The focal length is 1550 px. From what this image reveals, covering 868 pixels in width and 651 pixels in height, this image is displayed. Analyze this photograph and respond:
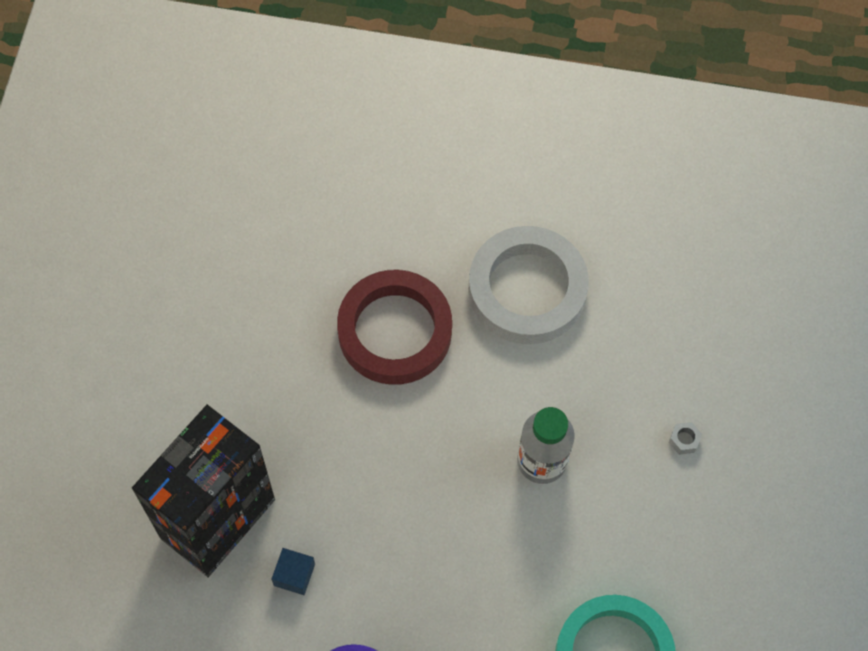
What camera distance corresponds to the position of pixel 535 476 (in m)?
1.410

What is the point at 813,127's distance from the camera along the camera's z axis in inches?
62.15

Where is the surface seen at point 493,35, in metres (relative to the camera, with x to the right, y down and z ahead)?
(0.093, -0.454, 2.434)

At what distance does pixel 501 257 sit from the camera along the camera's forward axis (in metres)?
1.503

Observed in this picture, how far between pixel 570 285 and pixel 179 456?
42.4 centimetres

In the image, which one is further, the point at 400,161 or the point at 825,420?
the point at 400,161

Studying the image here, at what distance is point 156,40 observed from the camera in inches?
63.40

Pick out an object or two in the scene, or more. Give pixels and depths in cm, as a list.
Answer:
- block [293,571]: 136.6 cm

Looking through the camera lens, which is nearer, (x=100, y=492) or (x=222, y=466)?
(x=222, y=466)

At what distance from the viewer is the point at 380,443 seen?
1441 mm

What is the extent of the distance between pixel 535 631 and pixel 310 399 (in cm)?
30.0

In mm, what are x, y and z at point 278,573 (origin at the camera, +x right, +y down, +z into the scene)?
(-137, 218, 1366)

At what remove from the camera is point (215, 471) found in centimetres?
126.3

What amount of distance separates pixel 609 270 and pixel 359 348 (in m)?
0.259

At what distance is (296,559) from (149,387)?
22.6 cm

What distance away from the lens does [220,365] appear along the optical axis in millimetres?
1469

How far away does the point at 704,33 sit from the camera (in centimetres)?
244.1
